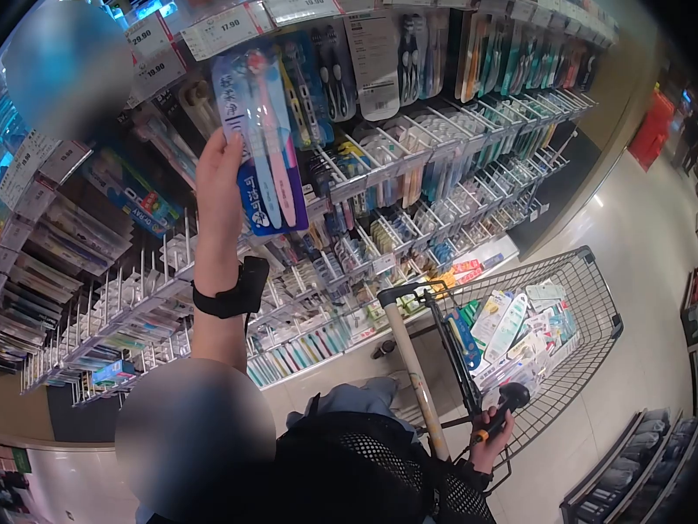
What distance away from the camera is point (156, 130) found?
0.772 ft

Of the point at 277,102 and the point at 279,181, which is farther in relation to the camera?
the point at 279,181

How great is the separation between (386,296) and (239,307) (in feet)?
1.013

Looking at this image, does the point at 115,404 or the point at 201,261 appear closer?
the point at 201,261

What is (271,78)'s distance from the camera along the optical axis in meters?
0.192

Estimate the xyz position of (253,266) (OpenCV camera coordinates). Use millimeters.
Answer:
(-118, 6, 317)

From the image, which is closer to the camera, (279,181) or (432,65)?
(279,181)

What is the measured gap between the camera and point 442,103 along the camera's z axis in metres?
0.522

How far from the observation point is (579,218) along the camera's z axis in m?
1.654

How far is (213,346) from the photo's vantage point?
289 mm

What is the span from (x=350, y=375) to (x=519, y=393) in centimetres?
103.5

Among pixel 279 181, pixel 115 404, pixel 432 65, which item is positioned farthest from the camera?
pixel 115 404

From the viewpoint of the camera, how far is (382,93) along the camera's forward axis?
1.274ft

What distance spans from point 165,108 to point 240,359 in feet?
1.118

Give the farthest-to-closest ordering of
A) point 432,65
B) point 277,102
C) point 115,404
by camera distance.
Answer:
1. point 115,404
2. point 432,65
3. point 277,102

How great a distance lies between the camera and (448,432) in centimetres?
119.5

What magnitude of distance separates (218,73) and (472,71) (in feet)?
1.475

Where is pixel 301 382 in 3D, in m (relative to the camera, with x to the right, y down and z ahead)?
(-0.254, 0.659, 1.348)

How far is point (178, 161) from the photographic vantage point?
28.7 cm

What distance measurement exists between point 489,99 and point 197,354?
2.654 feet

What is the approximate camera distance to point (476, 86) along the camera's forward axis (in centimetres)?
41.7

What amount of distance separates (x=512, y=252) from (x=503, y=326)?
92.8cm

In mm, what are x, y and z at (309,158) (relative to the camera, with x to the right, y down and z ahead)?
(-75, -202, 489)
